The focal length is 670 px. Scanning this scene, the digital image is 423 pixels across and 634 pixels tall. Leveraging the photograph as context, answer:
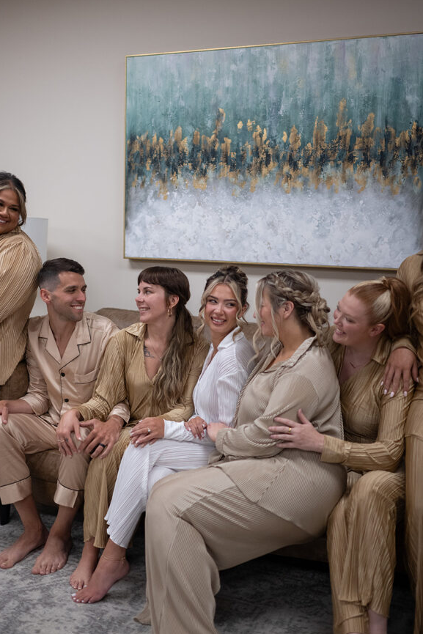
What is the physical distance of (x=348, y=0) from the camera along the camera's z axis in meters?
3.33

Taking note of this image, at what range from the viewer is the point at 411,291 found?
2.54 metres

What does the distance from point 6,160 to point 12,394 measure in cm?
176

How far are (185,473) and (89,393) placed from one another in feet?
3.04

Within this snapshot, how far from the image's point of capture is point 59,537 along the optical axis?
2803mm

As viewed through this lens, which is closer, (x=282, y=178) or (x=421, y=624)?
(x=421, y=624)

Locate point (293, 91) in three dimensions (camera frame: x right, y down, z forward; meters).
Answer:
(0.43, -1.17, 3.47)

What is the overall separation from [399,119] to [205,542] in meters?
2.22

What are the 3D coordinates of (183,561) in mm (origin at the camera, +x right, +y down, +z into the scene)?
(-87, 759, 2106)

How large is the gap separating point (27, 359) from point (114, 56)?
1.88 metres

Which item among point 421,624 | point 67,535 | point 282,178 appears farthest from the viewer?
point 282,178

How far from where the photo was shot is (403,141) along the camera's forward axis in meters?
3.27

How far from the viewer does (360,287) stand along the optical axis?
96.4 inches

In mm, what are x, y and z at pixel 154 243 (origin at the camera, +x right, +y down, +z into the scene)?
(-329, -423, 3865)

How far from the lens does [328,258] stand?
11.5 ft

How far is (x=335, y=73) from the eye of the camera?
11.1 ft

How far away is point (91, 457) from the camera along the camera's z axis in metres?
2.76

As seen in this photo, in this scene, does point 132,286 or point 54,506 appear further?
point 132,286

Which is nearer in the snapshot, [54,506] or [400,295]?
[400,295]

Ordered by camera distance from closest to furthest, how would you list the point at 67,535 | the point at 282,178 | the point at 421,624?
the point at 421,624
the point at 67,535
the point at 282,178

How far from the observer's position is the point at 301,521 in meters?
2.21

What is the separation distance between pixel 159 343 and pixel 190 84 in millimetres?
1602

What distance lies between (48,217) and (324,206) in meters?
1.74
